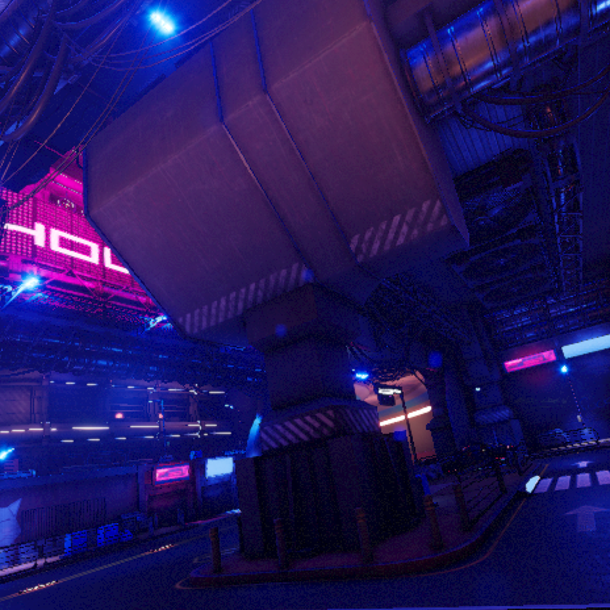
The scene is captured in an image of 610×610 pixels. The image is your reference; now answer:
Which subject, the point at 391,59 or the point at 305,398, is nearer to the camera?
the point at 391,59

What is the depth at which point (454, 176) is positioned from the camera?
58.8 feet

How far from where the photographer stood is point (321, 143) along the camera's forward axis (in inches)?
431

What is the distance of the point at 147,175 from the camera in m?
12.9

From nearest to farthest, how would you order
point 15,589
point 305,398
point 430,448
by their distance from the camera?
1. point 305,398
2. point 15,589
3. point 430,448

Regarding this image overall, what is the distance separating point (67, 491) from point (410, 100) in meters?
30.2

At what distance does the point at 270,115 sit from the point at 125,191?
519 cm

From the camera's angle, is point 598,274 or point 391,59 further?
point 598,274

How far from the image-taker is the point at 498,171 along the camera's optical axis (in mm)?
17112

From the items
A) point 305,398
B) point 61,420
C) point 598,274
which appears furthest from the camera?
point 61,420

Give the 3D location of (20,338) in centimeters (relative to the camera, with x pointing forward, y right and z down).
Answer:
(2371, -1479, 193)

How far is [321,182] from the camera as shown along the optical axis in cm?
1142

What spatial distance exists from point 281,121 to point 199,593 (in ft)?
37.4

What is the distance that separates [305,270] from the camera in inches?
506

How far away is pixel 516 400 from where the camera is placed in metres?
34.8

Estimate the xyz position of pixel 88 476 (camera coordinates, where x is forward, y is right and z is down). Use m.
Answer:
(29.04, -14.42, 11.71)

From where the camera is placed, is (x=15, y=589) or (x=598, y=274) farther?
(x=598, y=274)

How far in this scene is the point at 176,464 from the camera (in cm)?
3442

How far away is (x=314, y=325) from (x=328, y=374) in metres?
1.59

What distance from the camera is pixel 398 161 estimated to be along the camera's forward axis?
416 inches

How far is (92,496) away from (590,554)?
30.9 meters

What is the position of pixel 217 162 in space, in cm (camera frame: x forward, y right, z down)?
(1205, -227, -377)

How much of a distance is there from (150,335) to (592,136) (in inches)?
1047
